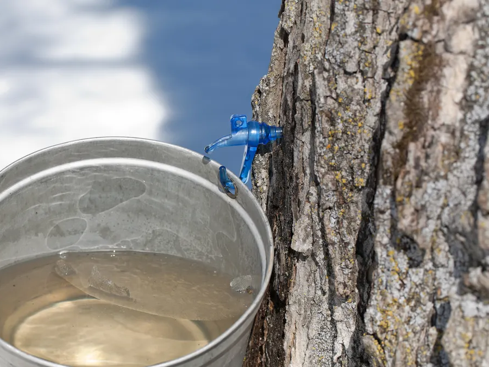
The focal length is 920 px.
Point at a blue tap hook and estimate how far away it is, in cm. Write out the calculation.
Location: (247, 140)
Edges: (219, 180), (260, 122)
Size in the image = sqrt((260 - 219)^2 + (180 - 122)^2) = 71 px
True size: about 5.8 cm
Distance from the camera = focal length * true size / size in the image = 920 * 5.8 / 71 = 75.2 cm
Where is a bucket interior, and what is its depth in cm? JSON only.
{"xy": [110, 210], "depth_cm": 85.0}
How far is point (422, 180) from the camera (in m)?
0.613
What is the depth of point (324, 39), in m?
0.664
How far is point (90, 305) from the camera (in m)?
0.837
